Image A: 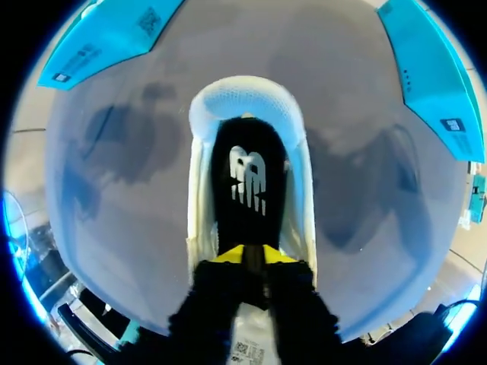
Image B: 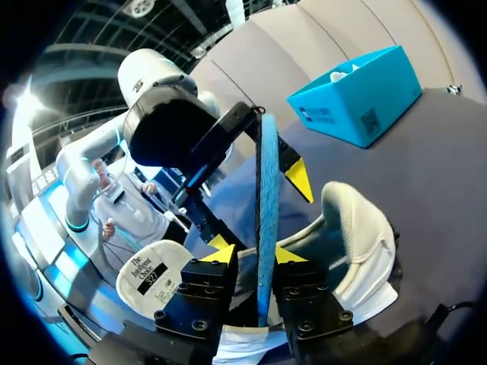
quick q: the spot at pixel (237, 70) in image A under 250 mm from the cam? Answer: yes
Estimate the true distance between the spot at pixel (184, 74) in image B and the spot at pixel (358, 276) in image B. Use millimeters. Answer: 254
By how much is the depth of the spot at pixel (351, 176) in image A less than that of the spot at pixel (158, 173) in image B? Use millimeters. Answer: 1482
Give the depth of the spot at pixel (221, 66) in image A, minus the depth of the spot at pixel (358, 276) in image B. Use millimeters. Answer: 82
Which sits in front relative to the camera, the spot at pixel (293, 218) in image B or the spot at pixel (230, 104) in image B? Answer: spot at pixel (293, 218) in image B
